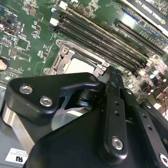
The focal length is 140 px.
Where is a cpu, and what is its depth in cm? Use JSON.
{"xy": [79, 65], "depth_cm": 22.2}
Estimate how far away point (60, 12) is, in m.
0.178
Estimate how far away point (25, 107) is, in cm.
6.5
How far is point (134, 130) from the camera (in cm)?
8.6
